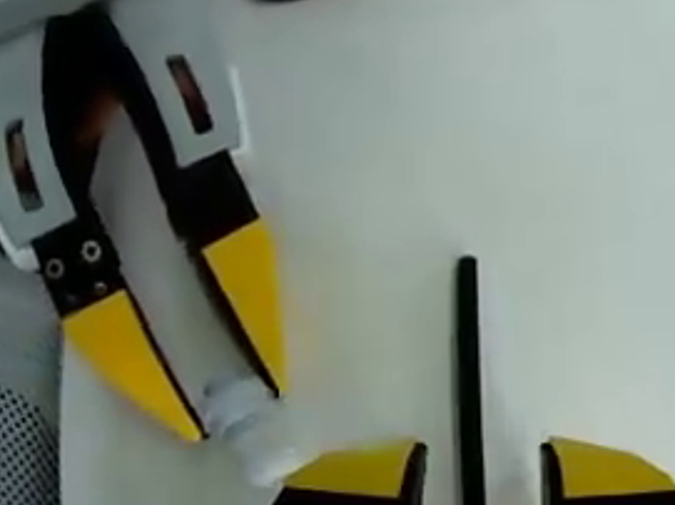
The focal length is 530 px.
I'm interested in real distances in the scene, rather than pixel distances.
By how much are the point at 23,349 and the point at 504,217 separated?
7.76 inches

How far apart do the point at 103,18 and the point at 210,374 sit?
11.7cm

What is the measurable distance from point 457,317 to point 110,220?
6.00 inches

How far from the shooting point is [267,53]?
0.249 metres

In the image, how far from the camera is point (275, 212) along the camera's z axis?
0.198m

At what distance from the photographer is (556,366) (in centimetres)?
14.6

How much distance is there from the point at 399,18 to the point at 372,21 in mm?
14

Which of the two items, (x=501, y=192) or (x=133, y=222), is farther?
(x=133, y=222)

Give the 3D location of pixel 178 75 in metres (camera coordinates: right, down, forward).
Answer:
(-0.050, -0.050, 0.146)

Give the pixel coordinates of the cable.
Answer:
[469,342]

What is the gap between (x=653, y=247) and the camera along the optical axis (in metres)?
0.155

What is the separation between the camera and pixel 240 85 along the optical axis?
0.240 meters

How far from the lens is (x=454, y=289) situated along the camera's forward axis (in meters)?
0.167

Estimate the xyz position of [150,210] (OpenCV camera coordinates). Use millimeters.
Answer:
(-80, -16, 214)

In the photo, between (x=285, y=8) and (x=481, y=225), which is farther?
(x=285, y=8)

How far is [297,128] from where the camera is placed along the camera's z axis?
218mm

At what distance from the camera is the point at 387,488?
0.297 feet

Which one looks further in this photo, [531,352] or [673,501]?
[531,352]
